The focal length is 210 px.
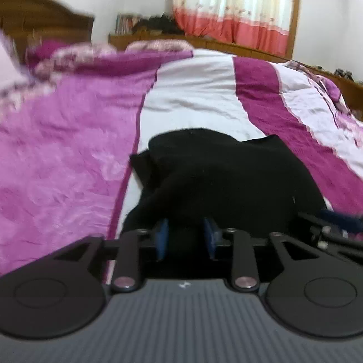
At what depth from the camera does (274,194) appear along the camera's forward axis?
0.180 meters

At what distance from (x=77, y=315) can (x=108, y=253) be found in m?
0.044

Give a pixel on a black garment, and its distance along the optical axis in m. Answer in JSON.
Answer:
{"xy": [224, 178], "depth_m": 0.176}

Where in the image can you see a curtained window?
(237, 22)

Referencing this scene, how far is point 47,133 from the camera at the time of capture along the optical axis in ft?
1.120

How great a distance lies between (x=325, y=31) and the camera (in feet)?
6.352

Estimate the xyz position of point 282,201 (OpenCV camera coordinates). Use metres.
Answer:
(0.093, 0.019, 0.177)

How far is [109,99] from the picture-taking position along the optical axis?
55.5cm

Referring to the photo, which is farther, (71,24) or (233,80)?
(71,24)

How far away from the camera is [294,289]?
0.172 feet

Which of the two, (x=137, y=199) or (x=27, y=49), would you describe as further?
(x=27, y=49)

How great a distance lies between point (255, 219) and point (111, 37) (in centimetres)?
292.2

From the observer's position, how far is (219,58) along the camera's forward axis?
2.382 ft

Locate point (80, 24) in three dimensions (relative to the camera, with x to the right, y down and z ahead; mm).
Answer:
(-970, -1473, 1386)

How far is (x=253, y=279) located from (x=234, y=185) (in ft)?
0.390

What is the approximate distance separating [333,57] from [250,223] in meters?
3.570

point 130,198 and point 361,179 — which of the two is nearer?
point 130,198

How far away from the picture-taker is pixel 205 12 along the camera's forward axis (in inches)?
85.76

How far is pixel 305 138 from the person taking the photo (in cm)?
49.6
